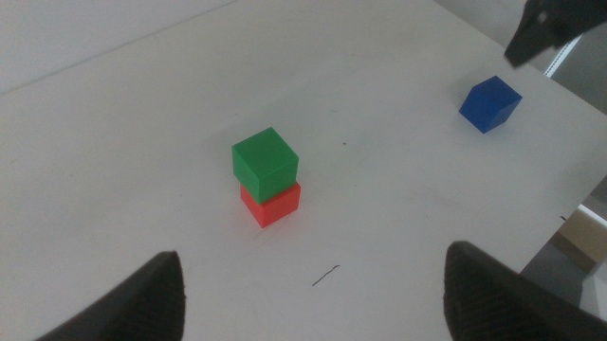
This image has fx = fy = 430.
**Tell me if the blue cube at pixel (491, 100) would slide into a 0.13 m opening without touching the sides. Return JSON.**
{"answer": true}

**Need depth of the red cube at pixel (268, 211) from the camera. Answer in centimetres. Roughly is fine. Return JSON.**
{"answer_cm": 49}

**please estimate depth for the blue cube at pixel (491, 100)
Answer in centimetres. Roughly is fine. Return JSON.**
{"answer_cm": 59}

